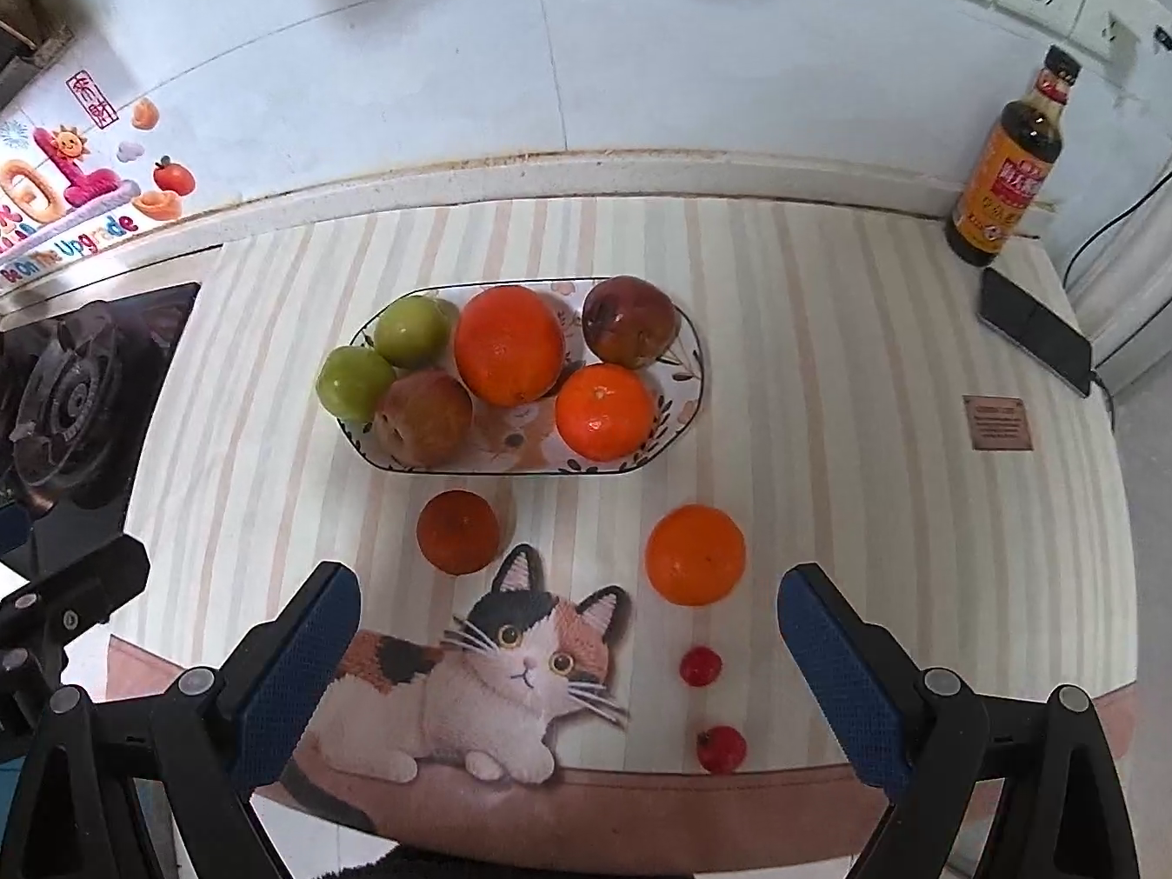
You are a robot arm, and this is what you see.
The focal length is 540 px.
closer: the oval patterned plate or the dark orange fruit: The dark orange fruit
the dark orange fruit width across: 2 inches
